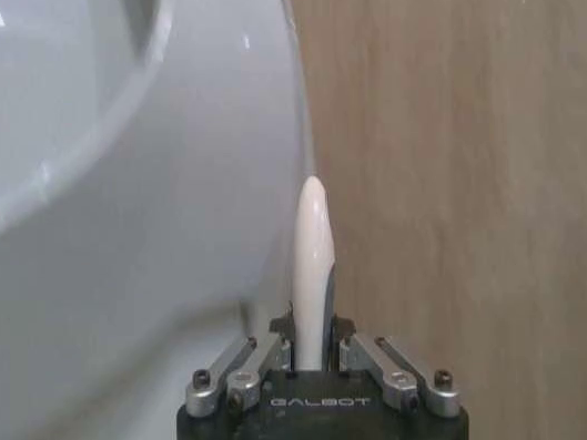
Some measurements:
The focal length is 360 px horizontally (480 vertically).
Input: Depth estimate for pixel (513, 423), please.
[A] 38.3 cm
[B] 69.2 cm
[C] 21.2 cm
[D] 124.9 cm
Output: [A] 38.3 cm
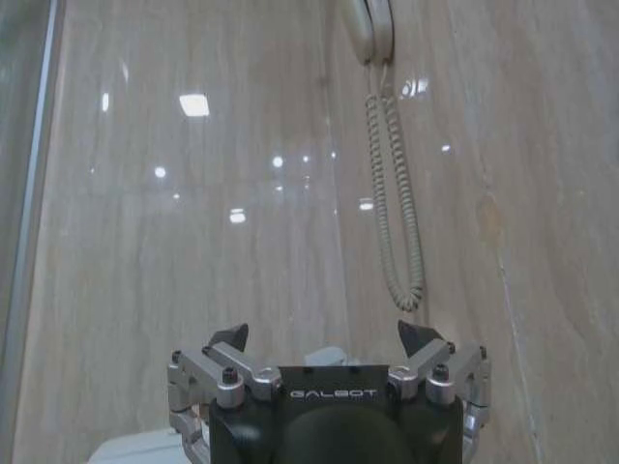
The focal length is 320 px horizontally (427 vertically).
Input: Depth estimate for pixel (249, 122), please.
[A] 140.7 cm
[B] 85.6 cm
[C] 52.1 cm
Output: [B] 85.6 cm
